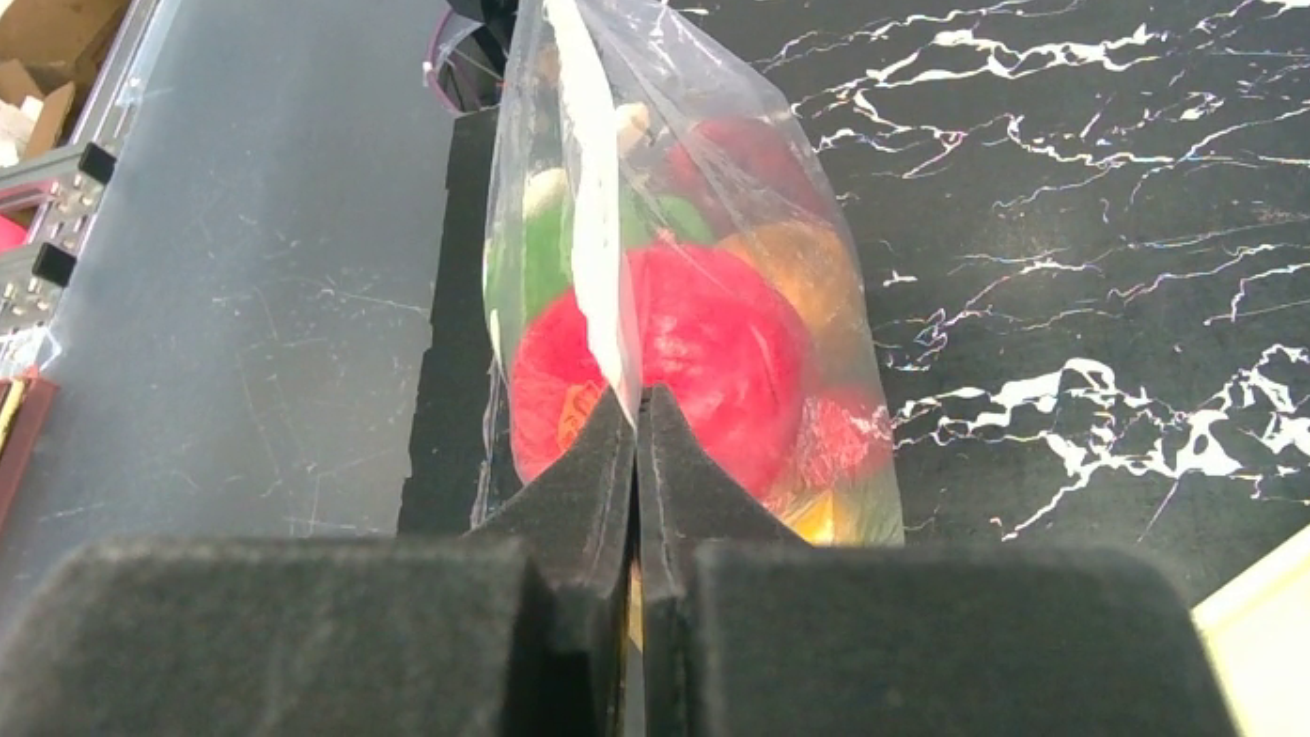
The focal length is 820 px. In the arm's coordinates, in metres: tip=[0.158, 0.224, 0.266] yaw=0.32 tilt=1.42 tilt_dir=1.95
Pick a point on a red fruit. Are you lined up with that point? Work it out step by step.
Red fruit: at (720, 328)
Spot straight below the gripper: (823, 613)
Gap right in the picture ≈ 0.018 m (measured in the arm's xy plane; from this camera angle, the point appears left of the landing spot)
Gap up in the picture ≈ 0.020 m
Picture right, in the arm's axes = (cos(yaw), sin(yaw)) = (cos(0.32), sin(0.32)) = (0.949, 0.315)
Picture up, in the arm's axes = (-sin(yaw), cos(yaw)) = (-0.315, 0.949)
Move = gap right × picture right + gap up × picture up = 0.018 × (0.949, 0.315) + 0.020 × (-0.315, 0.949) = (0.011, 0.025) m
New position = tip + move = (0.158, 0.224) + (0.011, 0.025) = (0.169, 0.249) m
Length of the move = √(0.011² + 0.025²) = 0.027 m
Lined up (within 0.02 m)? 0.027 ≥ 0.02, so no
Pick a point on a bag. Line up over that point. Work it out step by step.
Bag: at (671, 277)
Spot straight below the gripper: (823, 613)
Gap right in the picture ≈ 0.010 m (measured in the arm's xy plane; from this camera angle, the point appears left of the landing spot)
Gap up in the picture ≈ 0.029 m
Picture right, in the arm's axes = (cos(yaw), sin(yaw)) = (cos(0.32), sin(0.32)) = (0.949, 0.315)
Picture up, in the arm's axes = (-sin(yaw), cos(yaw)) = (-0.315, 0.949)
Move = gap right × picture right + gap up × picture up = 0.010 × (0.949, 0.315) + 0.029 × (-0.315, 0.949) = (0.000, 0.031) m
New position = tip + move = (0.158, 0.224) + (0.000, 0.031) = (0.158, 0.255) m
Length of the move = √(0.000² + 0.031²) = 0.031 m
Lined up before moving (within 0.02 m)? 0.031 ≥ 0.02, so no
